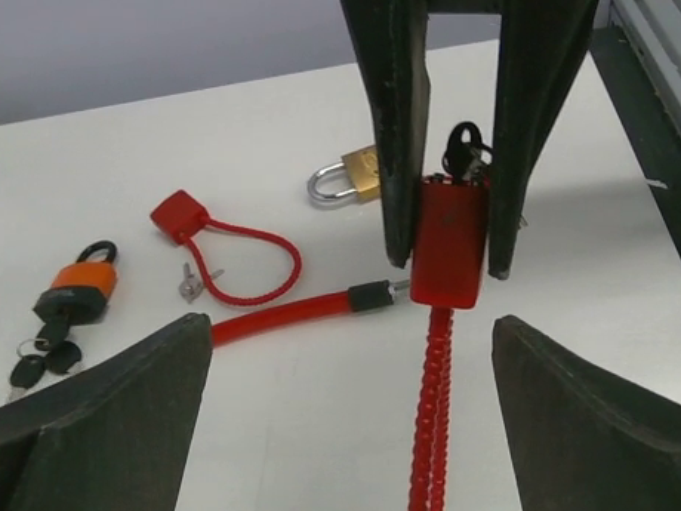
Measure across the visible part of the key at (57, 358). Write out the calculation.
Physical size ≈ 2.4 cm
Endpoints: (43, 358), (80, 358)
Apparent size = 80 − 43 = 37 px
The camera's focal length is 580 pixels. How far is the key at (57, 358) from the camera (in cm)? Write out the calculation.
Depth = focal length × physical size ÷ apparent size = 580 × 2.4 ÷ 37 = 37.6 cm
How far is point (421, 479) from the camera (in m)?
0.147
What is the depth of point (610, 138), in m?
0.414
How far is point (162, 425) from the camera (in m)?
0.112
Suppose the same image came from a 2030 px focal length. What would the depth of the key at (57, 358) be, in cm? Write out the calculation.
Depth = focal length × physical size ÷ apparent size = 2030 × 2.4 ÷ 37 = 131.7 cm
